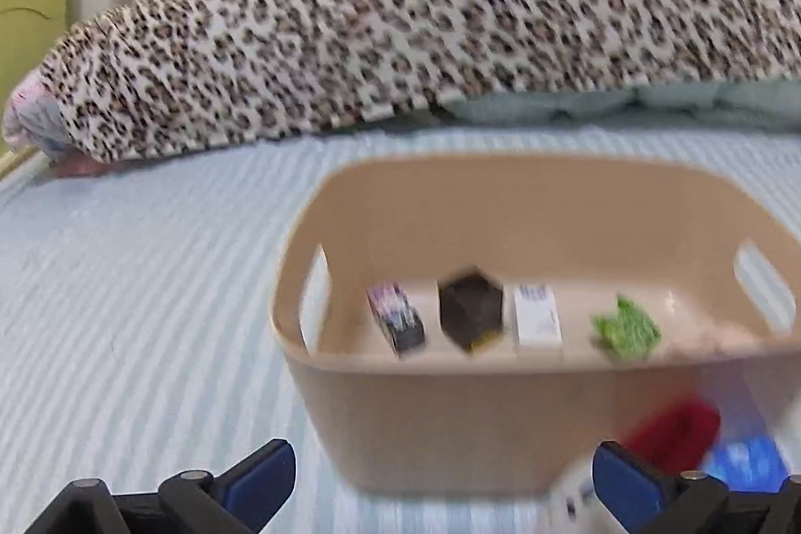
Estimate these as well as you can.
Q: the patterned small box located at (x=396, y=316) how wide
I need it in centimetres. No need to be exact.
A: About 3 centimetres.
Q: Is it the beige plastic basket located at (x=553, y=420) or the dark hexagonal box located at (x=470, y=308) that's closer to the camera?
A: The beige plastic basket.
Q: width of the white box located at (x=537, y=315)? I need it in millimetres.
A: About 32 millimetres.
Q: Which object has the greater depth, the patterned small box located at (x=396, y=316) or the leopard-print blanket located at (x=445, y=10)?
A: The leopard-print blanket.
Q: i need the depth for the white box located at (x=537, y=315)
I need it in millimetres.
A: About 365 millimetres.
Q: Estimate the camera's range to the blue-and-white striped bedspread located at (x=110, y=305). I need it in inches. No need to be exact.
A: About 16 inches.
